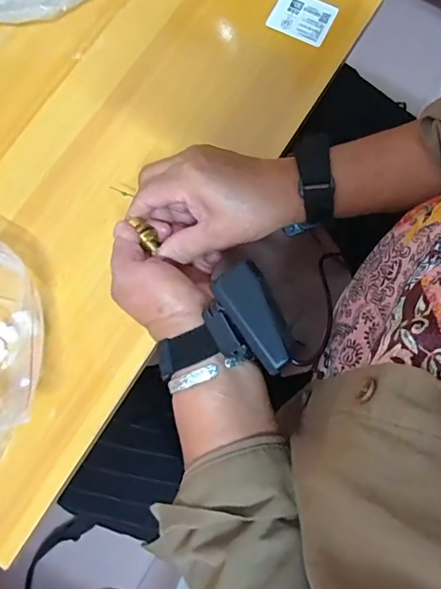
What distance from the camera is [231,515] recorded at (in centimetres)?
27.9

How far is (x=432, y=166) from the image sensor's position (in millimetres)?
318

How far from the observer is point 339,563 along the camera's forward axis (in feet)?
0.640

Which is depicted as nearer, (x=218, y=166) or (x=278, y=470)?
(x=278, y=470)

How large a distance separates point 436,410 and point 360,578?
68mm

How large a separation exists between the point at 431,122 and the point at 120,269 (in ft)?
0.806

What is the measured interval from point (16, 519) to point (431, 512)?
356 millimetres

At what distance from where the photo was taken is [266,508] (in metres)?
0.283

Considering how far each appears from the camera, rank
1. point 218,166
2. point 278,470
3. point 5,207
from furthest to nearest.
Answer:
point 5,207
point 218,166
point 278,470

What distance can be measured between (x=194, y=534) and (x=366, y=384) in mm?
140

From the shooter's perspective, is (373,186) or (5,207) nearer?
(373,186)

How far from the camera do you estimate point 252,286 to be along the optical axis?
29.8 cm

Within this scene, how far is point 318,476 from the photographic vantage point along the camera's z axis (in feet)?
0.730

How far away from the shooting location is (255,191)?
0.330 m

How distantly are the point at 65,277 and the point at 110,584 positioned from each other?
68.3 centimetres

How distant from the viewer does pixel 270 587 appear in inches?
10.27

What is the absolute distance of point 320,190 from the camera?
13.07 inches

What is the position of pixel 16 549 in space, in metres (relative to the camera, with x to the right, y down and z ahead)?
(-0.151, 0.190, 0.408)

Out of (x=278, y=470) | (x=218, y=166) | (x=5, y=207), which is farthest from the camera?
(x=5, y=207)

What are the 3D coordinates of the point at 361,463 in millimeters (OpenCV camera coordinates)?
(60, 68, 198)

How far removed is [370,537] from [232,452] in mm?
122

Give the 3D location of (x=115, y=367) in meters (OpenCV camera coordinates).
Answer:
(-0.087, 0.059, 0.435)
